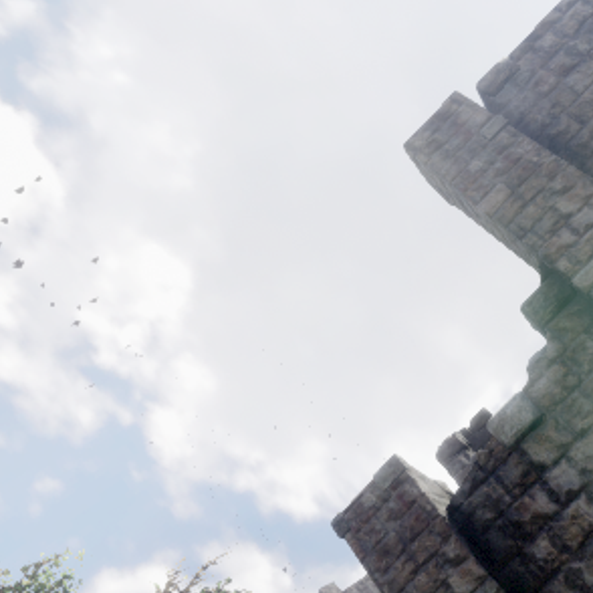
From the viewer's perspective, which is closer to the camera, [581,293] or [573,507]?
[573,507]

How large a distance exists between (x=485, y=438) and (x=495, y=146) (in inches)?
442

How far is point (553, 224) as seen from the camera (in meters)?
8.74

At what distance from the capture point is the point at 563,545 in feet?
24.1

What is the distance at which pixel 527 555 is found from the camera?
7544 millimetres

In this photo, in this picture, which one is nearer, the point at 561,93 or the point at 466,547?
the point at 466,547

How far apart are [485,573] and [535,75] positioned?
25.5 ft

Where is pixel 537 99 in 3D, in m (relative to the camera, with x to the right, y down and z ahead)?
(3.96, -3.18, 10.14)

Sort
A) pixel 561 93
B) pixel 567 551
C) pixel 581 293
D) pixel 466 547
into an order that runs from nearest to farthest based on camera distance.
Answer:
1. pixel 567 551
2. pixel 466 547
3. pixel 581 293
4. pixel 561 93

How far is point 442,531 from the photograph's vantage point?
802cm

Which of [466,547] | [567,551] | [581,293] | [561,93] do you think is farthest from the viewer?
[561,93]

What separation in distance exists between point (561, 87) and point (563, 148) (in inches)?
46.0

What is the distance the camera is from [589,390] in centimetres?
787

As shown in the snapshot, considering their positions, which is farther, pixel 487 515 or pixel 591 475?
pixel 487 515

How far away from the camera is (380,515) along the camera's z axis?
8.61m

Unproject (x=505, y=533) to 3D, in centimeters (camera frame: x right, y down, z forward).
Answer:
(270, 304, 780)

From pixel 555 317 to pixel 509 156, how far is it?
2698mm

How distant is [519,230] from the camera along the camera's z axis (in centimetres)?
903

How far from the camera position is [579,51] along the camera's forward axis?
10046 mm

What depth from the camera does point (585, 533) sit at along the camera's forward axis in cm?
726

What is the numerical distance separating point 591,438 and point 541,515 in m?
1.16

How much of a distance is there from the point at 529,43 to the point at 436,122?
2104 mm

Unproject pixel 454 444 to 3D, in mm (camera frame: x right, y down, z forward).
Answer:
(4367, 4029, 16807)
